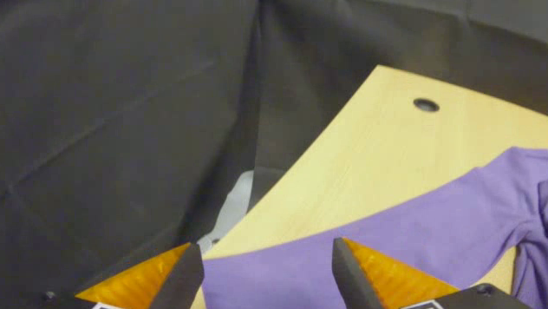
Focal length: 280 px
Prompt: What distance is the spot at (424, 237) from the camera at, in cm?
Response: 26.1 cm

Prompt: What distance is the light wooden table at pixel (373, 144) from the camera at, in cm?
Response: 41.4 cm

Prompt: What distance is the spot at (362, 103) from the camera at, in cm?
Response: 52.0 cm

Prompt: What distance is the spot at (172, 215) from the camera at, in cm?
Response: 85.1 cm

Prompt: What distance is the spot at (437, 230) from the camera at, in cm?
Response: 26.5 cm

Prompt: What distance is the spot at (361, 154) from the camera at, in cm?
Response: 39.7 cm

